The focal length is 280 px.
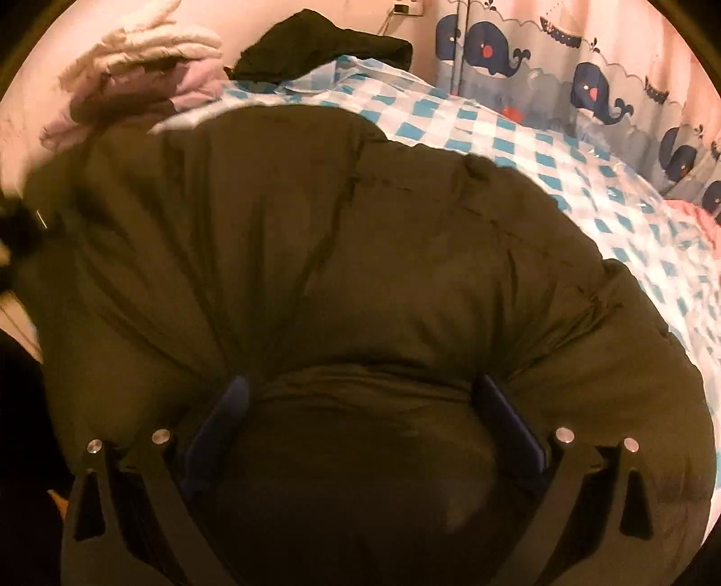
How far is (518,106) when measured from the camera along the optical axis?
2.385 feet

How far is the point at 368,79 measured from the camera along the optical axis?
0.631 metres

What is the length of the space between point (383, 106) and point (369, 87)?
0.117 m

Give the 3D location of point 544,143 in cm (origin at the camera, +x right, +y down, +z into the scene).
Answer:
(49.8, -43.4, 54.6)

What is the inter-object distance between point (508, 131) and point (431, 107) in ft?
0.746

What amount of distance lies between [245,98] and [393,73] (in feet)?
1.456

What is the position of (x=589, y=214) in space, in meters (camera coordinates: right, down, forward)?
(0.444, -0.171, 0.386)

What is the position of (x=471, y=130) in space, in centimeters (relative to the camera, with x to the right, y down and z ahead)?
(28.4, -44.8, 58.3)

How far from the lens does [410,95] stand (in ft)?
2.141

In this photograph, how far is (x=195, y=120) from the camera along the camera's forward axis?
40.9 cm

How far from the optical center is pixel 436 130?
55.5 centimetres

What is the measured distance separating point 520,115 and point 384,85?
55.2 centimetres

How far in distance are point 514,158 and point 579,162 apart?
243mm

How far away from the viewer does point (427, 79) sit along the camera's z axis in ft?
2.603

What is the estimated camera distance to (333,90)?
0.626m

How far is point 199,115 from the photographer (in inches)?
16.32

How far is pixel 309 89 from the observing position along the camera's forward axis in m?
0.673
